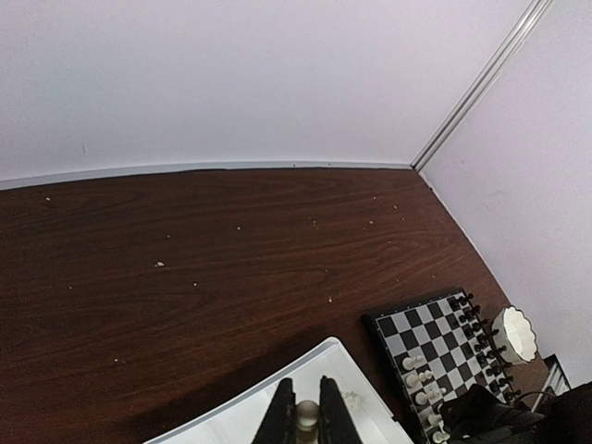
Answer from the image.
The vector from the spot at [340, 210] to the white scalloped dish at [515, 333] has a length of 49.0 cm.
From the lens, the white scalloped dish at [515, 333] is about 56.9 cm away.
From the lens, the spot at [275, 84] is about 48.8 cm away.
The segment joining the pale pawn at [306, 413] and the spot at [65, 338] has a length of 33.9 cm.
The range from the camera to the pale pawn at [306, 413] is 8.3 cm.
